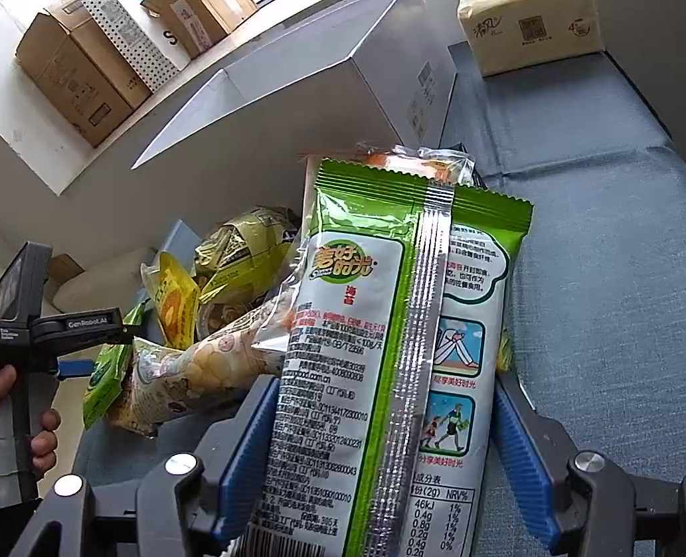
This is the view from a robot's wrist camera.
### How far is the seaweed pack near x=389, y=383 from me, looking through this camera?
around 10.6 cm

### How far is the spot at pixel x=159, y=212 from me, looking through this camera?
around 84.5 cm

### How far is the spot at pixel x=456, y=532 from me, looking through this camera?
around 8.8 cm

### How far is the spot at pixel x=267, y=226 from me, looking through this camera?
around 29.0 cm

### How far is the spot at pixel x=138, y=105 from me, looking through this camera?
around 85.5 cm

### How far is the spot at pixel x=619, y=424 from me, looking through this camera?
around 14.1 cm

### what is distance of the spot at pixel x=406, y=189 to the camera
around 14.0 cm

